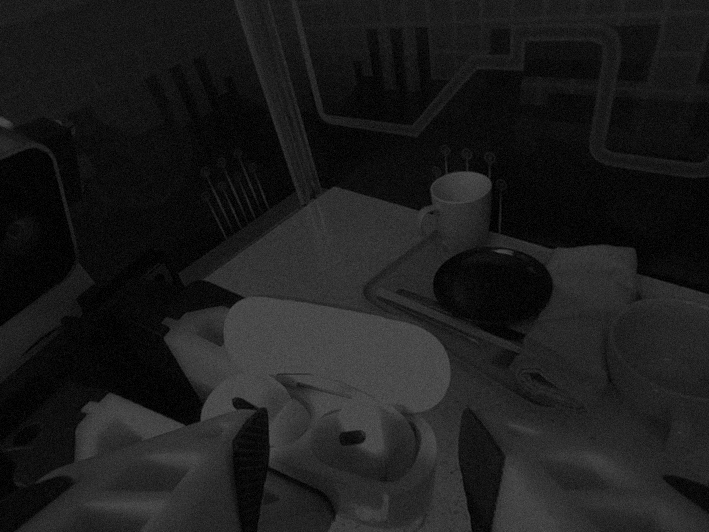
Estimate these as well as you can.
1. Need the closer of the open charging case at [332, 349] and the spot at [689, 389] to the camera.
The open charging case at [332, 349]
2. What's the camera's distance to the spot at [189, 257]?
79.7 cm
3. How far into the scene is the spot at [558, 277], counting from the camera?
55.2 cm
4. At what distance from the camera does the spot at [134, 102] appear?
64.8 cm
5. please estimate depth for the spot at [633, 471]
6.3 cm
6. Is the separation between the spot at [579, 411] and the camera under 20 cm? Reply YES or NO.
NO
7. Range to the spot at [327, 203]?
85.7 cm
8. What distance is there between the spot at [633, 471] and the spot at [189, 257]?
81.4 cm
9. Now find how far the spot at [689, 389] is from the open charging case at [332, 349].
46.6 cm
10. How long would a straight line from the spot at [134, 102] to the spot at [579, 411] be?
71.0 cm
